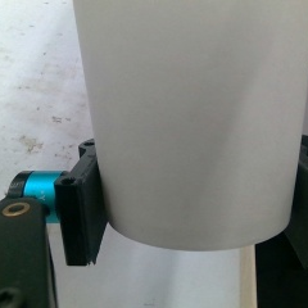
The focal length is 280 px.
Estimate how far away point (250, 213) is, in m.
0.065
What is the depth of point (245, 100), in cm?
5.7
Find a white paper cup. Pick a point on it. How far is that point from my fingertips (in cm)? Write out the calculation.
Where the fingertips would meet: pixel (188, 172), depth ≈ 11.4 cm
White paper cup: pixel (194, 121), depth ≈ 5.8 cm
Ahead = object depth − fingertip depth = 5.8 − 11.4 = -5.6 cm
Right of the fingertips ≈ -0.3 cm
Down from the fingertips ≈ -1.4 cm
Straight-line distance = √(ahead² + right² + down²) = √((-5.6)² + (-0.3)² + (-1.4)²) = 5.8 cm
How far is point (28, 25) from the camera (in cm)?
29.8
